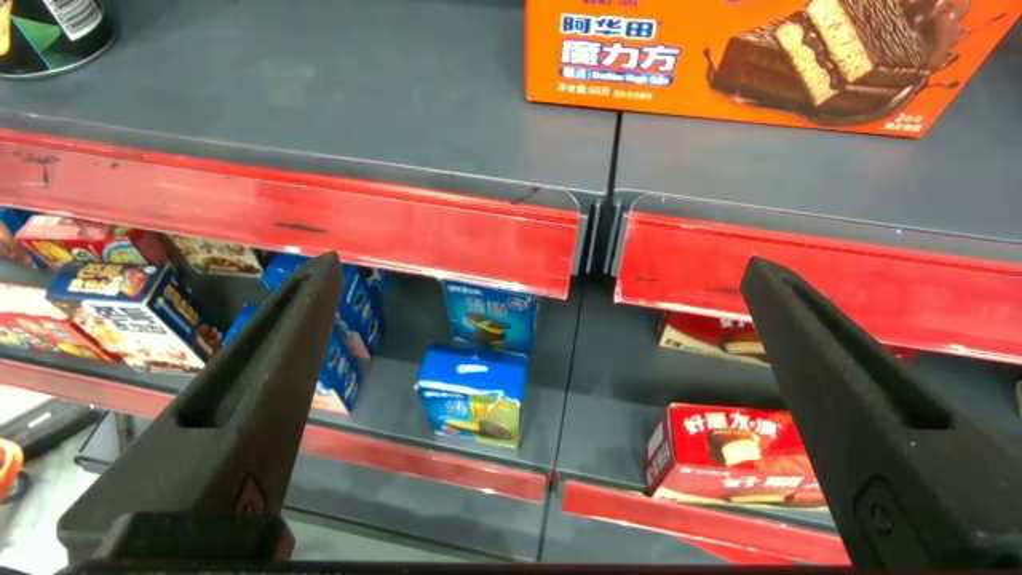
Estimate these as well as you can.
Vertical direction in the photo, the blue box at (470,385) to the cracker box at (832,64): up.
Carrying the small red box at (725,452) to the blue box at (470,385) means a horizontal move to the left in the frame.
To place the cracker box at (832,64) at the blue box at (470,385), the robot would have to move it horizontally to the left in the image.
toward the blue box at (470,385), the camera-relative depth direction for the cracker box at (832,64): farther
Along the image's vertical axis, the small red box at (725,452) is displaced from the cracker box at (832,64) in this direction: down.
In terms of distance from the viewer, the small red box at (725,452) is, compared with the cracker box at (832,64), farther.
